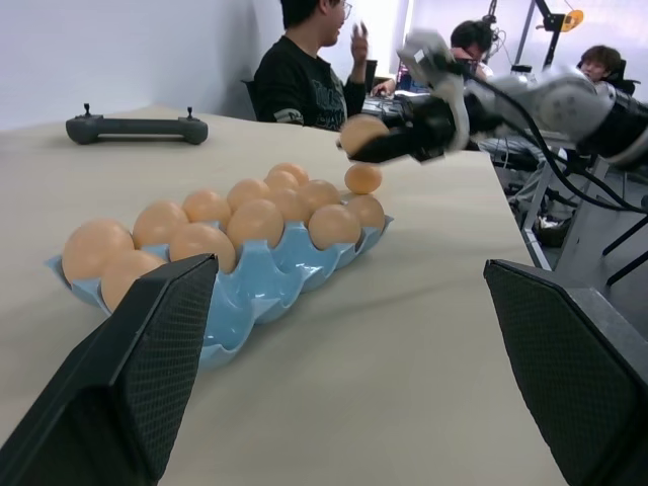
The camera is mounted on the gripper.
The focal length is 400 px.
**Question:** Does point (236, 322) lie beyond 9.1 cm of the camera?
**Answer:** yes

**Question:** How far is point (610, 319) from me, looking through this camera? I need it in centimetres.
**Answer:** 6.6 cm

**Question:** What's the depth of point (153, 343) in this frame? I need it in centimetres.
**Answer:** 6.5 cm

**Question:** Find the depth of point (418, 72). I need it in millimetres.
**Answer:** 328 mm

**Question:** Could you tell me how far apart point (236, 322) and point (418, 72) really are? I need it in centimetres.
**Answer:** 25.7 cm

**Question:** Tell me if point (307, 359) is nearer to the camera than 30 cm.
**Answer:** yes

